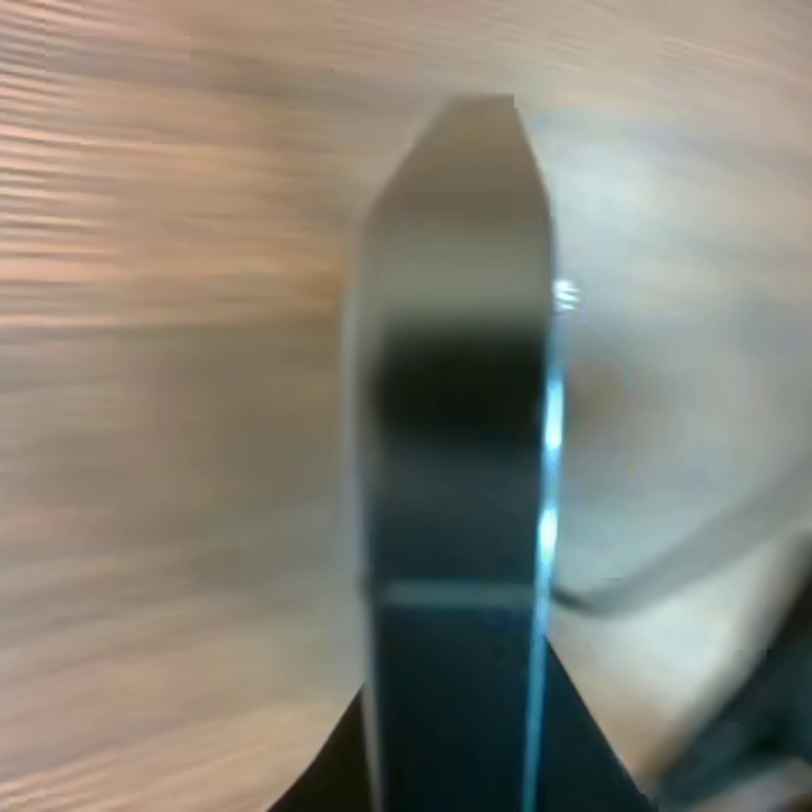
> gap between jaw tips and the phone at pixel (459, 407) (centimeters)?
It's 6 centimeters.
